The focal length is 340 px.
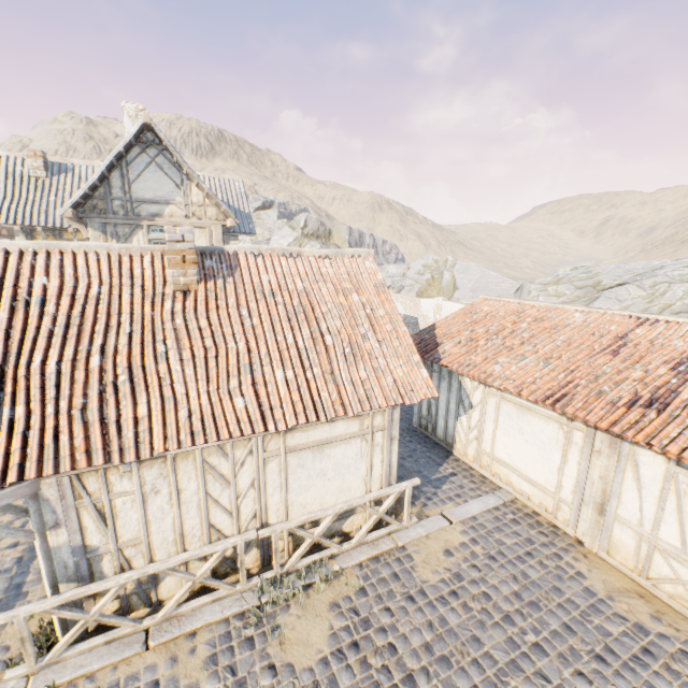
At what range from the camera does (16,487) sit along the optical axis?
14.6ft

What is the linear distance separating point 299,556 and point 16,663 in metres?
4.26

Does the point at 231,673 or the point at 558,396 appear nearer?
the point at 231,673

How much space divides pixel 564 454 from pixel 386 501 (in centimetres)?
400

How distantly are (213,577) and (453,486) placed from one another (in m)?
6.02

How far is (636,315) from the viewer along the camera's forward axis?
28.0 feet

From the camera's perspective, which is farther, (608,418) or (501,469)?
(501,469)

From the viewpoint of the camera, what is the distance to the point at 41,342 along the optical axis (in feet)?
17.9

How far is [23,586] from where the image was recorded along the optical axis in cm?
622

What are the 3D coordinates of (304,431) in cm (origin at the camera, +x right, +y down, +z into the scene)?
(-72, 160, 630)

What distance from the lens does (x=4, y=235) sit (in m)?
20.7

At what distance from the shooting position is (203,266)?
728cm

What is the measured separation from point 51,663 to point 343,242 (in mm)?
51296

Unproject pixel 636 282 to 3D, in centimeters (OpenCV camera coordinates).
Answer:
(1462, -309, 1717)

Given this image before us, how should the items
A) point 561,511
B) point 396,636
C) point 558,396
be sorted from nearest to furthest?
1. point 396,636
2. point 558,396
3. point 561,511

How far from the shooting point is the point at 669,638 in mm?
5465

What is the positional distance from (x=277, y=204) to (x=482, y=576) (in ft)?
219

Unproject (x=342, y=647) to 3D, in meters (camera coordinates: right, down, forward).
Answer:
(-0.02, 4.67, 5.29)

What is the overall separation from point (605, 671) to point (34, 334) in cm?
1001

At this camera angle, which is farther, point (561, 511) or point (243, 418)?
point (561, 511)

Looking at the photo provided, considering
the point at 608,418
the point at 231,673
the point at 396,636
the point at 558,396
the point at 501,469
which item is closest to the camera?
the point at 231,673

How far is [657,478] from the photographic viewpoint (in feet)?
19.6

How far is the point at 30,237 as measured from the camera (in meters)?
13.5
